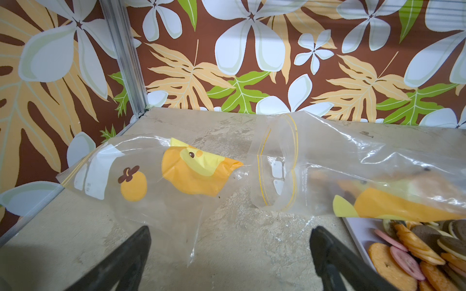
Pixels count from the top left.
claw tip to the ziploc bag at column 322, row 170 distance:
14.3 cm.
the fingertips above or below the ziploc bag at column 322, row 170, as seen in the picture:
Below.
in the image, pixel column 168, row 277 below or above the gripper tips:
Below.
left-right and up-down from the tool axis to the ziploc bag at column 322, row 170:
10.6 cm to the right, then 2.3 cm down.
